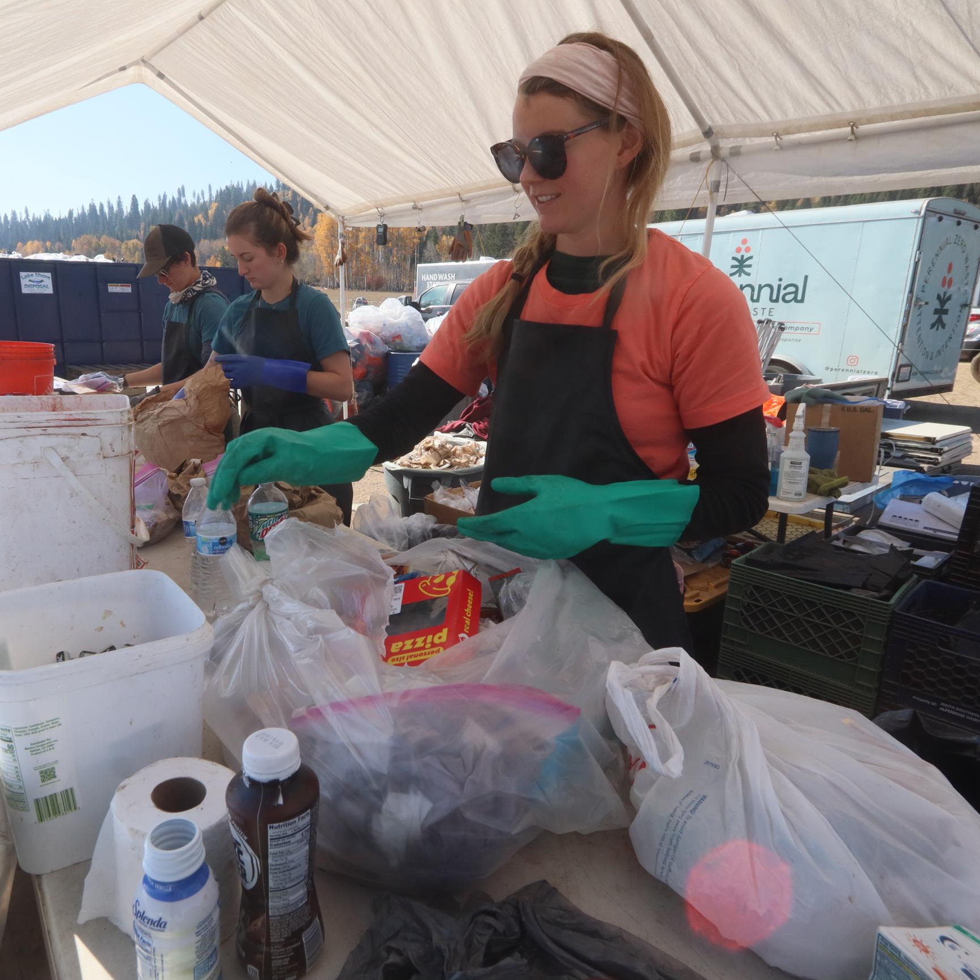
* **the black milk crate at (809, 625) range from camera (metres):** 1.79
* **estimated depth of the woman wearing sunglasses at (581, 356) (metres):** 1.11
* **camera-to-green rubber glove at (583, 514) distance (metres):** 1.02
* **the plastic trash bag at (426, 720) z distance from camera (metres):** 0.78
* **the white plastic container at (85, 700) distance from viewpoint (metres):** 0.78
* **depth order the surface at (706, 841) vs the surface at (634, 505) - farther:** surface at (634, 505)
* **the surface at (762, 811) camera depth (metres):** 0.72
